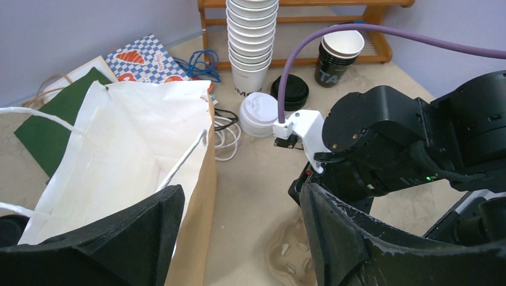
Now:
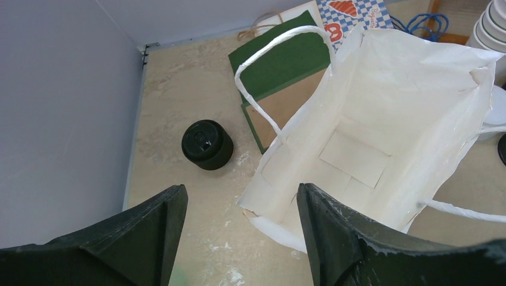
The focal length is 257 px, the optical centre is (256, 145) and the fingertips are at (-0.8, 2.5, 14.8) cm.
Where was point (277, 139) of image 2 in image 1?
[33, 219]
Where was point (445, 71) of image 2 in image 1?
[187, 101]
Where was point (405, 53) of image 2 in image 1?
[149, 96]
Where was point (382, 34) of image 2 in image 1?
[121, 86]
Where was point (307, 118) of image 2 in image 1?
[72, 183]
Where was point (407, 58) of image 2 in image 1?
[153, 98]
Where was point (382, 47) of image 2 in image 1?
[130, 95]
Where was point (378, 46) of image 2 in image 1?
[126, 96]
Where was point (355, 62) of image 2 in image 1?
[119, 112]
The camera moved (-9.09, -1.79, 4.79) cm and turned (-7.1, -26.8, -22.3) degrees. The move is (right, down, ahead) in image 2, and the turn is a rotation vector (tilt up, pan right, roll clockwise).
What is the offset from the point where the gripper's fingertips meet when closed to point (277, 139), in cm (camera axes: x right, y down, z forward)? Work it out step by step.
Match in image 1: (33, 219)
Lens distortion: small
Corrected for the turn = (33, 219) rotated by (7.1, 26.8, 22.3) degrees = (188, 125)
Parallax in x = 188 - 277 = -89 px
Pixels from centre = 188 - 256 = -68 px
Depth = (focal length * move right - pixels from centre * move ahead) / parallax = (257 * (-9.09) - (-68) * 4.79) / (-89) = (-2336.13 - (-325.72)) / (-89) = -2010.41 / (-89) = 22.6 cm
Right of the camera = (x - centre x) * depth / focal length = (277 - 256) * 22.6 / 257 = 1.8 cm
Down from the camera = (y - centre y) * depth / focal length = (139 - 145) * 22.6 / 257 = -0.5 cm
From the fingertips = (right, down, depth) - fingertips = (1.8, -0.5, 22.6) - (-0.8, 2.5, 14.8) = (2.6, -3.0, 7.8) cm
Would closing now pinch that exact spot? no
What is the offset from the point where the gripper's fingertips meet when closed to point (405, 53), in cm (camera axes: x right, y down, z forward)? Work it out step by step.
Match in image 1: (149, 96)
Lens distortion: small
Corrected for the turn = (149, 96) rotated by (7.1, 26.8, 22.3) degrees = (302, 53)
Parallax in x = 302 - 405 = -103 px
Pixels from centre = 302 - 256 = 46 px
Depth = (focal length * move right - pixels from centre * move ahead) / parallax = (257 * (-9.09) - 46 * 4.79) / (-103) = (-2336.13 - 220.34) / (-103) = -2556.47 / (-103) = 24.8 cm
Right of the camera ~ 14.5 cm
Down from the camera ~ -9.0 cm
From the fingertips = (right, down, depth) - fingertips = (14.5, -9.0, 24.8) - (-0.8, 2.5, 14.8) = (15.3, -11.5, 10.0) cm
Would closing now pinch that exact spot? no
